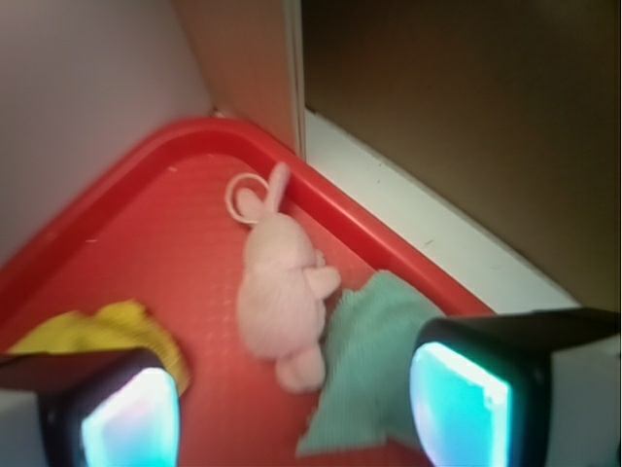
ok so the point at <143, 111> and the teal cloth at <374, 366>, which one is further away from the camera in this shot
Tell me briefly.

The point at <143, 111> lies farther out.

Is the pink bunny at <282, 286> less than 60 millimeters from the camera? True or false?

false

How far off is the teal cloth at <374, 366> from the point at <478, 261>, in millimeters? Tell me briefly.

About 86 millimeters apart.

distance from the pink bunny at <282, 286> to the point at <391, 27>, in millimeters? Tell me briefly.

roughly 120 millimeters

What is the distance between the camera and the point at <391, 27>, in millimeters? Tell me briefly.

About 131 millimeters.

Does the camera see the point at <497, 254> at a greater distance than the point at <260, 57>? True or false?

true

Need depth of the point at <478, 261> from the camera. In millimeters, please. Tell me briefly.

That's 173 millimeters.

